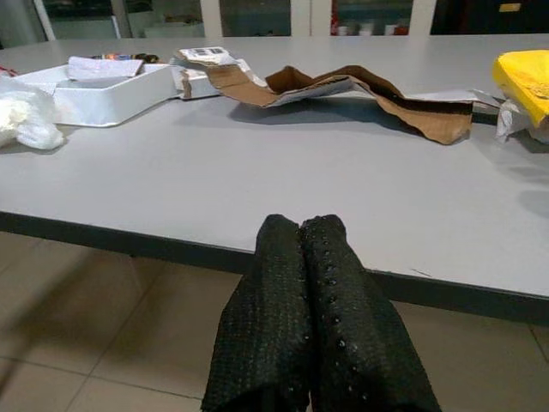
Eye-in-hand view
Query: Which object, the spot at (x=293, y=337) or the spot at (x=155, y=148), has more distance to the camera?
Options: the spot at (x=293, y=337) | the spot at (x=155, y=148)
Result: the spot at (x=155, y=148)
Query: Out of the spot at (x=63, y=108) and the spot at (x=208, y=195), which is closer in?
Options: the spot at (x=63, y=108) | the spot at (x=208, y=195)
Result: the spot at (x=208, y=195)
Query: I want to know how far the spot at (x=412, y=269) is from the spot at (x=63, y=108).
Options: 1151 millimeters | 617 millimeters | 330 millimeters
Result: 330 millimeters
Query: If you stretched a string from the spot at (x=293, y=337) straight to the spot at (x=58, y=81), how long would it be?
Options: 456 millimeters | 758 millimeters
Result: 456 millimeters
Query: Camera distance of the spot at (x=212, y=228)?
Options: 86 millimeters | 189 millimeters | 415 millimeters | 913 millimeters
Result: 189 millimeters
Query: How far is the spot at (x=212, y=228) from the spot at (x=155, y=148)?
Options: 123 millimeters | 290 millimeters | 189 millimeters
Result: 123 millimeters
